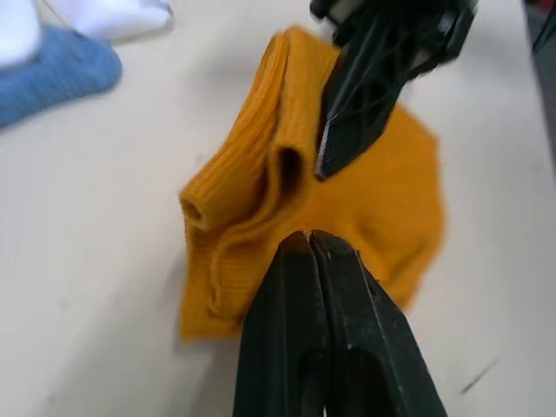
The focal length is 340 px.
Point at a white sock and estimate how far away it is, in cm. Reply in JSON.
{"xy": [110, 21], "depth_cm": 20.5}
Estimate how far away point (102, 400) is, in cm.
9.9
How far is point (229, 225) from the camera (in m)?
0.09
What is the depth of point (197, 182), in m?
0.08
